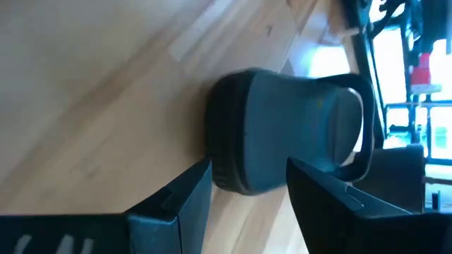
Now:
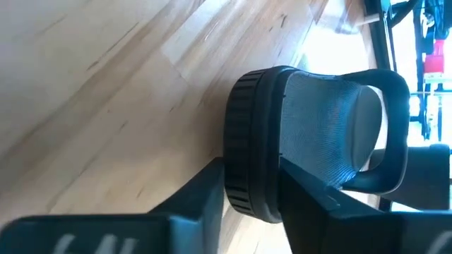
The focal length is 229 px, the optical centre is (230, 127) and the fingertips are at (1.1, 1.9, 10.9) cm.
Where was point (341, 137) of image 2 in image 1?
[320, 133]
